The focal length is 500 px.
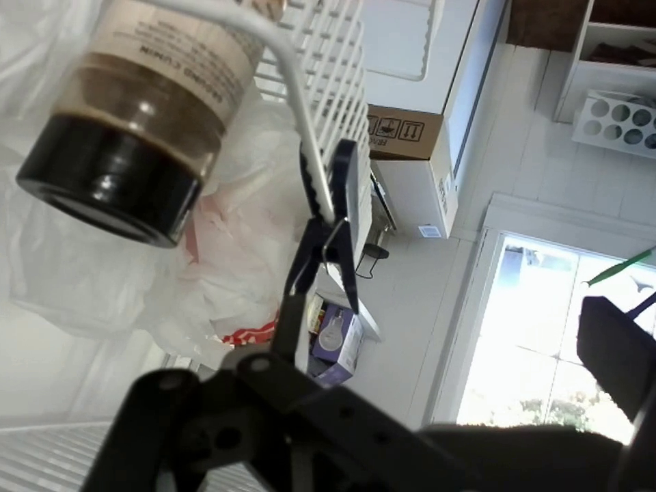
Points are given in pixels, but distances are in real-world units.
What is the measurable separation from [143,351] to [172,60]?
261 mm

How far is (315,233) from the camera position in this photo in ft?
0.670

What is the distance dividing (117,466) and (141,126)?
0.280 feet

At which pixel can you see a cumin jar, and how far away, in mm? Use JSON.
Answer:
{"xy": [133, 130], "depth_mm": 133}

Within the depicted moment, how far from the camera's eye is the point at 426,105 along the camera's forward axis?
1.045 metres

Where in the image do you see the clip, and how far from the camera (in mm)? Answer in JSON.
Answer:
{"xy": [326, 236], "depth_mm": 203}

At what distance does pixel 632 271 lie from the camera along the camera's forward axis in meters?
1.454

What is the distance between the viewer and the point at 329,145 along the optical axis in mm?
185

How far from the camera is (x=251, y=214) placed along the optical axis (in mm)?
264

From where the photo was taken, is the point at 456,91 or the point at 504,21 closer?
the point at 456,91

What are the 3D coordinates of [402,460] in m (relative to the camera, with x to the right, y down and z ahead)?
(0.011, 0.033, 0.076)

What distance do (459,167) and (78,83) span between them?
1.295 meters

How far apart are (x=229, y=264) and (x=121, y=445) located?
17.4 cm

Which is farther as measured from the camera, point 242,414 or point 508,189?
point 508,189

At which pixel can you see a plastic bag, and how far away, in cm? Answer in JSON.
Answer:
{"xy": [236, 259], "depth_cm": 26.2}

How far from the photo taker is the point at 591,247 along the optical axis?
1.470m

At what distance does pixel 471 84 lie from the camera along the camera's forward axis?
47.97 inches

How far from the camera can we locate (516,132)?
1.651 m

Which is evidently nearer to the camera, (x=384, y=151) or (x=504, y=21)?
(x=384, y=151)

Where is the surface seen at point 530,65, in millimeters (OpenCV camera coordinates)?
(710, -634, 1732)
